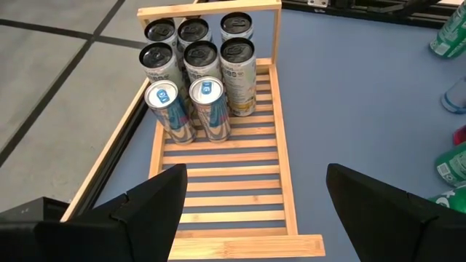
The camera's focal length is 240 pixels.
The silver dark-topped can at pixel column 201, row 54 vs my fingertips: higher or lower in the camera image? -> Higher.
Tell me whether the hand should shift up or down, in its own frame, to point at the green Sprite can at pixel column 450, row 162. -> Down.
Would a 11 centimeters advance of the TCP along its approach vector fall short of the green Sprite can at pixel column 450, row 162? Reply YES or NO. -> YES.
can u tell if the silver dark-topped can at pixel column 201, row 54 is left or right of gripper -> Left.
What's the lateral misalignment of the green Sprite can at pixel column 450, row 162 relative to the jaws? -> Right 33.5 centimeters.
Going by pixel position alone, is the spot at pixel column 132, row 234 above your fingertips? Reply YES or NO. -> NO.
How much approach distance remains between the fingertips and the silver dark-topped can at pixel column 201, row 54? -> Approximately 29.3 centimeters.
